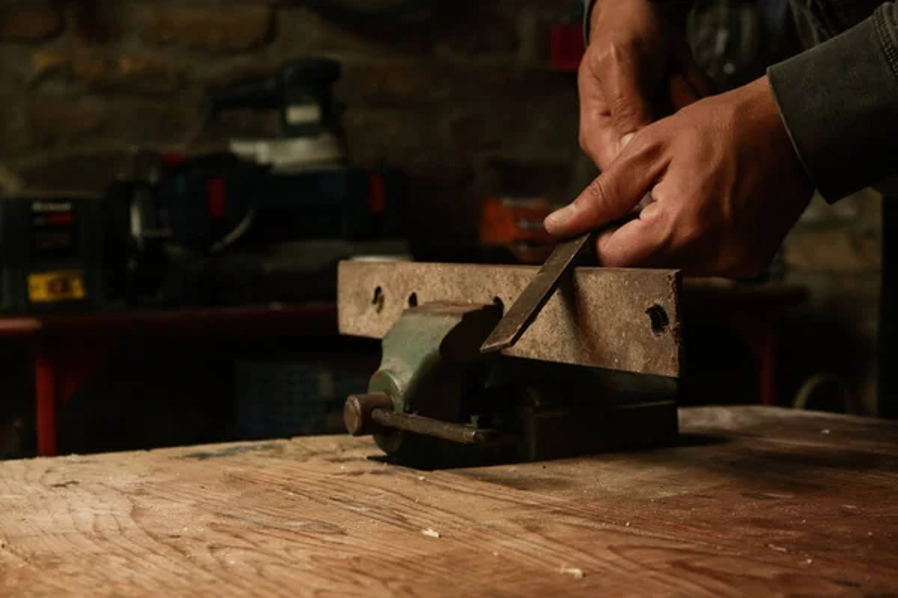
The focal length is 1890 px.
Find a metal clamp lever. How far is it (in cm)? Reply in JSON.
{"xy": [388, 417], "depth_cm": 138.1}
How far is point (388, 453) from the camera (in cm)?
143.7
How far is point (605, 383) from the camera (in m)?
1.483
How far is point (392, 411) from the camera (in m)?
1.391
